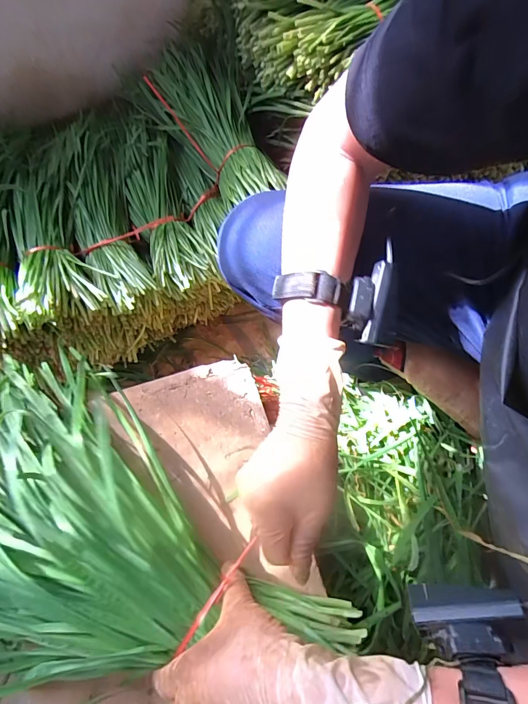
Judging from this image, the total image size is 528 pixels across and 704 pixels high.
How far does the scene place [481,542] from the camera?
42.7 centimetres

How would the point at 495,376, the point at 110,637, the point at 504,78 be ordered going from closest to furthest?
the point at 504,78 < the point at 110,637 < the point at 495,376

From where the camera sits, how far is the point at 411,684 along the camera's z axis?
0.719 feet

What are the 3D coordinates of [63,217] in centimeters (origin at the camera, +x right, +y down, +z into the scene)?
(-34.8, -23.3, 62.1)

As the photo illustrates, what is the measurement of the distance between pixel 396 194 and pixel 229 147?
365 millimetres

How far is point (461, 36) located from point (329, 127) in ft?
0.477

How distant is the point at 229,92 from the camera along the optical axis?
670 mm

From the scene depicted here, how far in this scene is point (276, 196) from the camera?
1.248 ft

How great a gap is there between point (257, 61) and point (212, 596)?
2.681 feet

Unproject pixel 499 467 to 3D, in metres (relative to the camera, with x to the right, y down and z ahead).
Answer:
(0.250, 0.122, 0.380)

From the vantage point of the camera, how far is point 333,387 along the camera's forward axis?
0.288m

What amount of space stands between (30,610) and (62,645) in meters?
0.040

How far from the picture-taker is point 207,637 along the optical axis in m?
0.282

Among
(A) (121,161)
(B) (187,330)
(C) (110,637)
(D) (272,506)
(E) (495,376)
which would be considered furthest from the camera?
(B) (187,330)

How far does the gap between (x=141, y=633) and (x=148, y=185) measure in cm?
66.8

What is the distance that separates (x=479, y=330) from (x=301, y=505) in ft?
0.912

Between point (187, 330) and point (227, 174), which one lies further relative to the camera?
point (187, 330)

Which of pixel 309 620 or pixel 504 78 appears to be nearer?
pixel 504 78

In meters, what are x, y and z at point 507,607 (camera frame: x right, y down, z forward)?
(0.157, 0.165, 0.231)

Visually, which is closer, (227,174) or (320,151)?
(320,151)

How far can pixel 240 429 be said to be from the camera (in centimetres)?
42.3

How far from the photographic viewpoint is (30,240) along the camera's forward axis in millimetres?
599

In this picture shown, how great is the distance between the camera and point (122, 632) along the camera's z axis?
11.42 inches
